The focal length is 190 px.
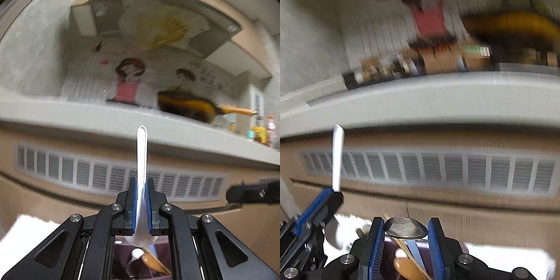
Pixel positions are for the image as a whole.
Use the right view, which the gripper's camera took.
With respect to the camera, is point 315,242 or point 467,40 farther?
point 467,40

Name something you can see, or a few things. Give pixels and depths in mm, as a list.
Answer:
- metal spoon [405,228]: 130 mm

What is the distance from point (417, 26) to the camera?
0.740 meters

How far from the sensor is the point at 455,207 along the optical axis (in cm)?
34.7

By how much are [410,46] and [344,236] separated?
78.7 centimetres

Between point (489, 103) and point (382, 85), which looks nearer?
point (489, 103)

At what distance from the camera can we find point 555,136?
0.727 feet

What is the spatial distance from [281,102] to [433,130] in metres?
0.592

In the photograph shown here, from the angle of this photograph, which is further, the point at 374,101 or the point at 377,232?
the point at 374,101

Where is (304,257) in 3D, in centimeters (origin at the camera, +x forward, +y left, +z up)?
(10.3, 8.8, -8.5)

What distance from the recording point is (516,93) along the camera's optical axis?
0.202 metres

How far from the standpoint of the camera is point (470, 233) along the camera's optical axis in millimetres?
347

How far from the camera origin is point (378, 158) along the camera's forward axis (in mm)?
350

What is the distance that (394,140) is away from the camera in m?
0.322

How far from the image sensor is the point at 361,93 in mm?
277

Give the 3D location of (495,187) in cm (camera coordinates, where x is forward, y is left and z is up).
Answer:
(28.8, -12.6, -7.4)

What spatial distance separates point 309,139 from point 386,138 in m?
0.220

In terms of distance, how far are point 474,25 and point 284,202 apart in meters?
0.837
